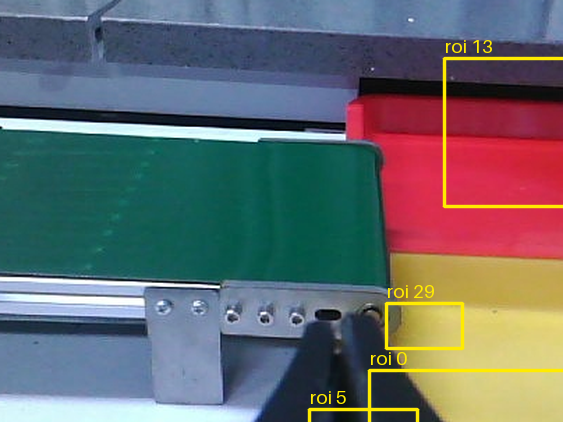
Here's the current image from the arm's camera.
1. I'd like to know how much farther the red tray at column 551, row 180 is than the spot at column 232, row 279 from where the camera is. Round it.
9 in
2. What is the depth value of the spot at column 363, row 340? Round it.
4 in
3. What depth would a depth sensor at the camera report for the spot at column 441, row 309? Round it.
16 in
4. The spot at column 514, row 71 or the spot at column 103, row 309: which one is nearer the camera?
the spot at column 103, row 309
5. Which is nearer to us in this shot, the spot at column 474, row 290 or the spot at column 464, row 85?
the spot at column 474, row 290
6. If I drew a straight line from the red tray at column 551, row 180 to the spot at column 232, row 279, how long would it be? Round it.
13 in
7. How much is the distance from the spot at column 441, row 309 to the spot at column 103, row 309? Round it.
7 in
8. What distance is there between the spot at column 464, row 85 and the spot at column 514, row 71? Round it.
2 in
